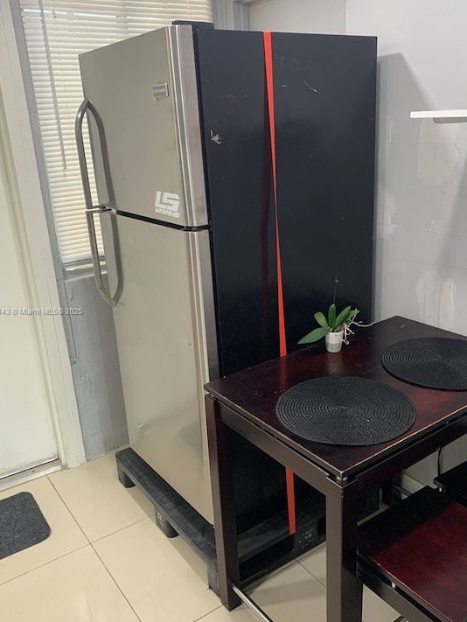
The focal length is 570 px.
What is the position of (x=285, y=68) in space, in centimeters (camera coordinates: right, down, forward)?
(15, -69, 163)

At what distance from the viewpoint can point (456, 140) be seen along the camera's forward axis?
67.8 inches

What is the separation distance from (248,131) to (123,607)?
1.56 m

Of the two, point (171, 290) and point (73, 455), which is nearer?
point (171, 290)

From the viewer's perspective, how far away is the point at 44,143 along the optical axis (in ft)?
7.43

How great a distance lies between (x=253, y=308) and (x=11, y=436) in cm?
145

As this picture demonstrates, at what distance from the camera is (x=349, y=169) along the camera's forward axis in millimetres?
1856

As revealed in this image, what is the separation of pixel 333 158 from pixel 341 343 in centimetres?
59

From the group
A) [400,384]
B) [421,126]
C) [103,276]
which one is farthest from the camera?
[103,276]

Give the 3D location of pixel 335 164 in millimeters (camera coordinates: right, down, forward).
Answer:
(327, -468, 1818)

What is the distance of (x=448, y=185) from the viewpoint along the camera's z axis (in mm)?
1784

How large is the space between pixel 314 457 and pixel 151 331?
907mm

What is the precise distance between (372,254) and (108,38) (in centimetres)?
136

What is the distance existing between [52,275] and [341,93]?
1352 mm

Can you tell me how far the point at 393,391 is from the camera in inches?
59.0

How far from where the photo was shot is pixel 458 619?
114 centimetres

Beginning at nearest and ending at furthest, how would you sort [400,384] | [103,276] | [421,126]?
[400,384] → [421,126] → [103,276]

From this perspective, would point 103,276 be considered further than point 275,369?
Yes

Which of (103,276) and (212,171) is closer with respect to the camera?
(212,171)

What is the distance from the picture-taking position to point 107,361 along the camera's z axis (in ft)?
8.56

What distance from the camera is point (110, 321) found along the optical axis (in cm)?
257

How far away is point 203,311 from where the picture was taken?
1.68m

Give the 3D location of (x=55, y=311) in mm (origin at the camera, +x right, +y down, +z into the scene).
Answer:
(-748, 0, 2419)
